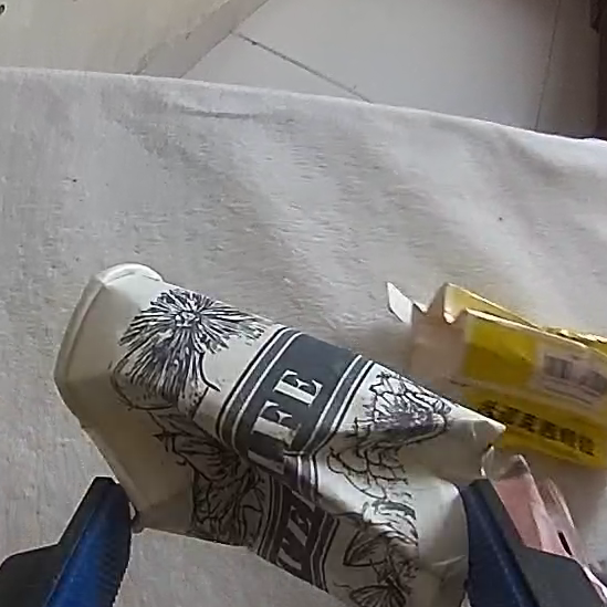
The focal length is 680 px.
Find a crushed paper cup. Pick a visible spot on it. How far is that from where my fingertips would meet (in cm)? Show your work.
Where the fingertips would meet: pixel (292, 506), depth ≈ 13.1 cm
Crushed paper cup: pixel (271, 446), depth ≈ 10.4 cm
Ahead = object depth − fingertip depth = 10.4 − 13.1 = -2.7 cm
Right of the fingertips ≈ -0.3 cm
Down from the fingertips ≈ -1.7 cm
Total distance = √(ahead² + right² + down²) = √((-2.7)² + (-0.3)² + (-1.7)²) = 3.2 cm
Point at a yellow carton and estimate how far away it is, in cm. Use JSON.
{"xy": [547, 390], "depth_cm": 26.9}
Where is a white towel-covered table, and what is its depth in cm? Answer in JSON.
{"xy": [182, 180], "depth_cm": 31.5}
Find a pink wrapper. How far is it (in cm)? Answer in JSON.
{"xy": [536, 512], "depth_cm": 22.9}
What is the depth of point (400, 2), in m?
1.411
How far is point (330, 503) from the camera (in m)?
0.103
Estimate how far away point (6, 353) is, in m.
0.244
